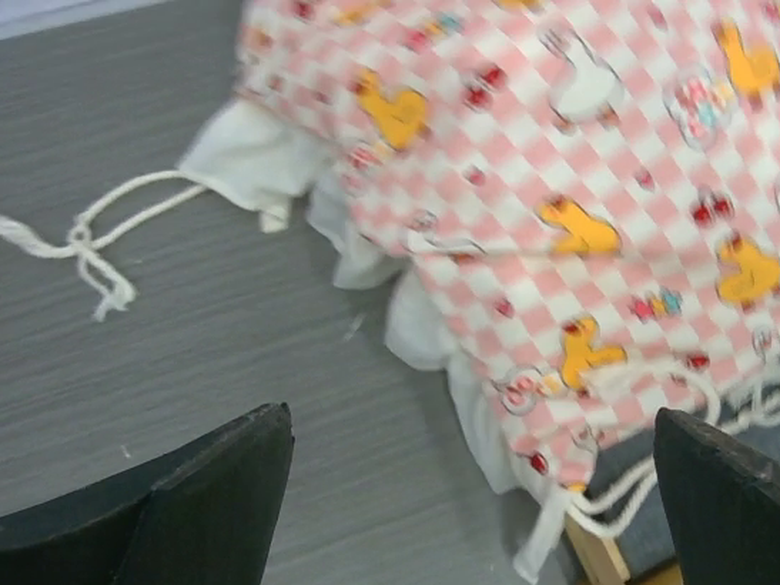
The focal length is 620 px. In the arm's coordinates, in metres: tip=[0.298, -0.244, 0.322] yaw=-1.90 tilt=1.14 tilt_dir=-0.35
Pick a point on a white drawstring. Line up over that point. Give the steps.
White drawstring: pixel (80, 248)
Where the gripper would land: (454, 481)
Gap right in the picture ≈ -0.288 m
Gap up in the picture ≈ 0.171 m
Picture right, in the arm's axes = (cos(yaw), sin(yaw)) = (cos(-1.90), sin(-1.90)) = (-0.323, -0.946)
Picture up, in the arm's axes = (-sin(yaw), cos(yaw)) = (0.946, -0.323)
Move = gap right × picture right + gap up × picture up = -0.288 × (-0.323, -0.946) + 0.171 × (0.946, -0.323) = (0.255, 0.217) m
Target = tip + move = (0.298, -0.244) + (0.255, 0.217) = (0.553, -0.027) m
Length of the move = √(0.255² + 0.217²) = 0.335 m
Already lined up (within 0.02 m)? 0.335 ≥ 0.02, so no
